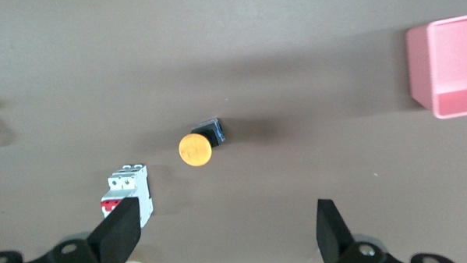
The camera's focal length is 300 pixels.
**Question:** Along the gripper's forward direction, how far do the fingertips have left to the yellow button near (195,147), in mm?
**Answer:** 186

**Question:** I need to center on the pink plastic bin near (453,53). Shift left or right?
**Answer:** right

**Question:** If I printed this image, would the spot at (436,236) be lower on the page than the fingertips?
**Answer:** yes

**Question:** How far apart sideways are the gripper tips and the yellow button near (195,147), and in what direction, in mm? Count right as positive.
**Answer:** -53

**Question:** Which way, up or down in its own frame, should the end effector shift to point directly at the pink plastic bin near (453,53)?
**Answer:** up

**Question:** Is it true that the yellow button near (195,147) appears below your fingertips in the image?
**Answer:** no

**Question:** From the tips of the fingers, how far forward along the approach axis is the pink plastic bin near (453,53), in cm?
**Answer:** 23.9

